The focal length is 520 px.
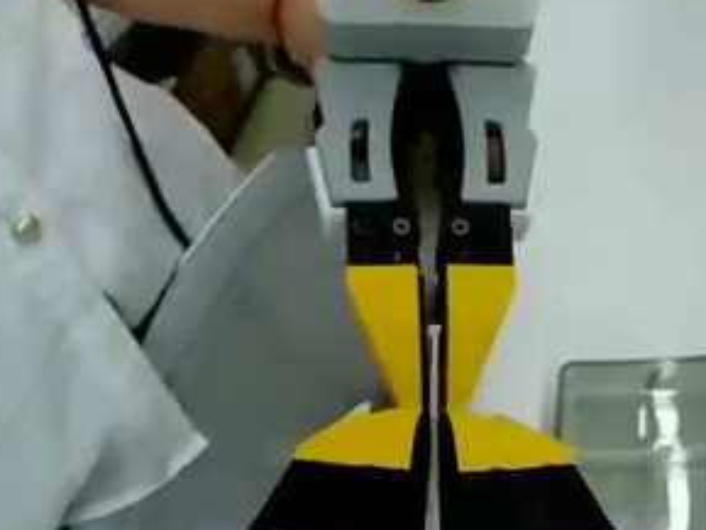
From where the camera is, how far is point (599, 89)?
0.43m

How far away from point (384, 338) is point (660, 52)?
47.5 cm

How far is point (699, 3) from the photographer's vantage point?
0.45 meters

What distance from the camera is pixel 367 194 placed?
0.525ft

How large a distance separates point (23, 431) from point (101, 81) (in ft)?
0.58

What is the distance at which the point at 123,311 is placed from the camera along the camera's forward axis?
24.2 cm

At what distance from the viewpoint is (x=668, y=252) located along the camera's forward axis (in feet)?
1.05

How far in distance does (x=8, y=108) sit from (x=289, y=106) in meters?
1.81

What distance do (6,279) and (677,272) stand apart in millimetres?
392

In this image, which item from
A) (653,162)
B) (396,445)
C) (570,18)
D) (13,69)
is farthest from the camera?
(570,18)

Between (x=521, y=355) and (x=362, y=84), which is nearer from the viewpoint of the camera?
(x=362, y=84)

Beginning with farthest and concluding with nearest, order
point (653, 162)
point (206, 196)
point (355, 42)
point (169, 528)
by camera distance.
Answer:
point (653, 162) > point (206, 196) > point (169, 528) > point (355, 42)

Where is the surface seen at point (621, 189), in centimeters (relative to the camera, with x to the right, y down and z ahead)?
(20.9, -5.5, 36.2)

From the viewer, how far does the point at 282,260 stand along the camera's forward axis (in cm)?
29.7

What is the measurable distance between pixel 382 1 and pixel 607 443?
268 millimetres

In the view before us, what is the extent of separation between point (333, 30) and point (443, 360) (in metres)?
0.12

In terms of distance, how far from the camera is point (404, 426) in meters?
0.10

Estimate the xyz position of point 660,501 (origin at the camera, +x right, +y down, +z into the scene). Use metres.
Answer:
(0.167, 0.146, 0.238)

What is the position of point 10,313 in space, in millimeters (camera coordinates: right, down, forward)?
(-147, 27, 187)

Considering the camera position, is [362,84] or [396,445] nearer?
[396,445]

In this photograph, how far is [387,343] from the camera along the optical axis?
142 millimetres

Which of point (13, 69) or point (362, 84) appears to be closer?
point (362, 84)

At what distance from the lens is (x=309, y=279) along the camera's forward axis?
0.31 metres
